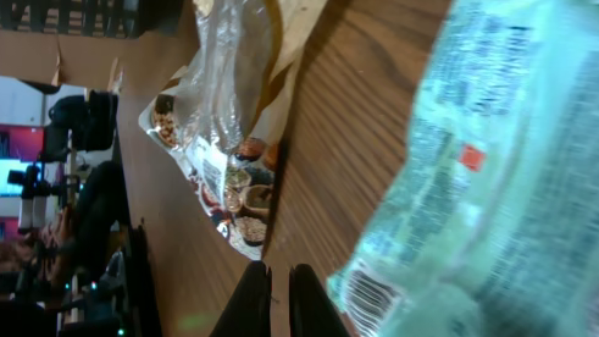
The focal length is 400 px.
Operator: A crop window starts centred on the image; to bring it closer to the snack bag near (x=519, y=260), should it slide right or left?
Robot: right
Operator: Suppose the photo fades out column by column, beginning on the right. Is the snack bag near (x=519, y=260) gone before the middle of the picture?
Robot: yes
